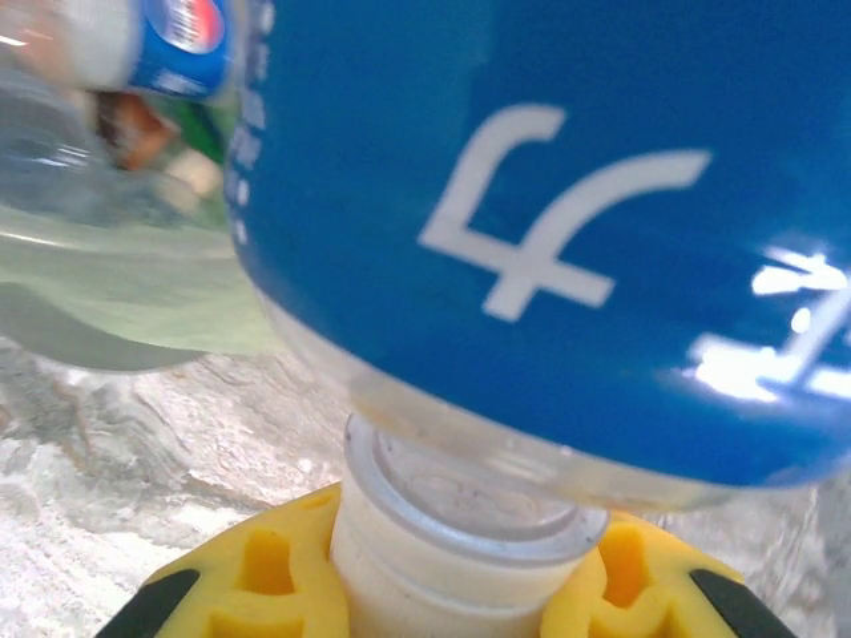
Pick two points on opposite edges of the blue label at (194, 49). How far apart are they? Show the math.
Physical size ~ 3.7 cm
Edge pixels: (141, 49), (230, 49)
Size in pixels = 230 - 141 = 89 px
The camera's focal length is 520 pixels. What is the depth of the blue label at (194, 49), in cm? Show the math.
Distance from the camera = focal length * physical size / size in pixels = 520 * 3.7 / 89 = 21.6 cm
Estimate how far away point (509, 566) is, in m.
0.061
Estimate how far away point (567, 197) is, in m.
0.052
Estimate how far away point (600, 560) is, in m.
0.065
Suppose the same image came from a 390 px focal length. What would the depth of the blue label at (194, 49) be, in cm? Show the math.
Distance from the camera = focal length * physical size / size in pixels = 390 * 3.7 / 89 = 16.2 cm
